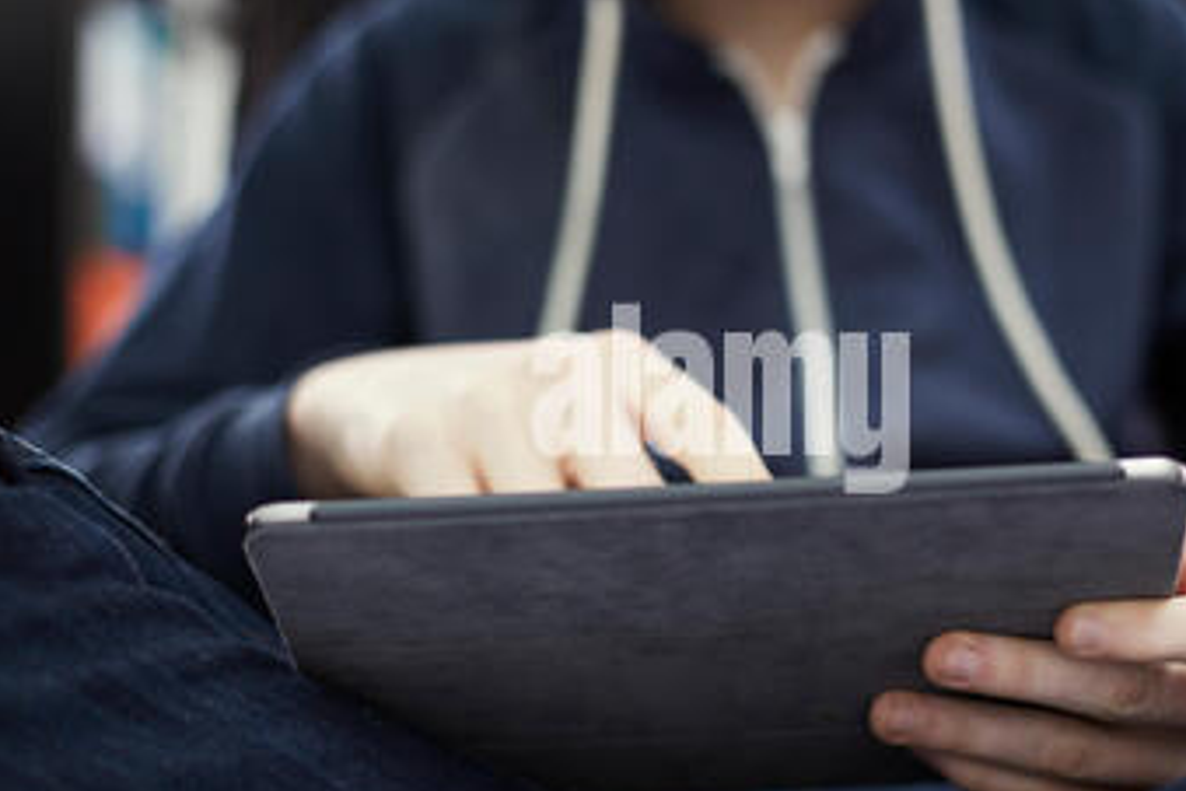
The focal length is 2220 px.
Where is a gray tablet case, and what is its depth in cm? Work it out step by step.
Location: (694, 614)
Edges: (288, 642), (1177, 565)
Size in the image = sqrt((1177 - 288)**2 + (642 - 565)**2) = 892 px
Physical size ~ 22.8 cm
Distance from the camera = focal length * physical size / size in the image = 2220 * 22.8 / 892 = 56.7 cm
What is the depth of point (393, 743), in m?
0.603
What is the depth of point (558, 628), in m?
0.572
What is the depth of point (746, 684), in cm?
60.3
